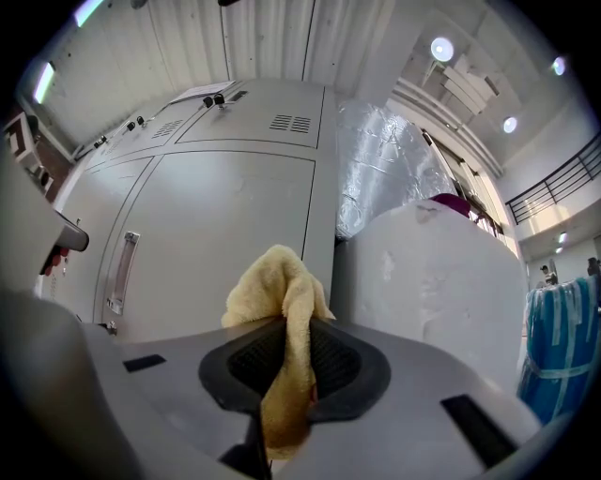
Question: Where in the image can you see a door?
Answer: (x=225, y=234)

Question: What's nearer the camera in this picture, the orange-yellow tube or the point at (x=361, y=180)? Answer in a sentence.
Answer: This image doesn't seem to have an orange-yellow tube in it.

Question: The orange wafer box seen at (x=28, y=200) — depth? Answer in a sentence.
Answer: I don't see an orange wafer box.

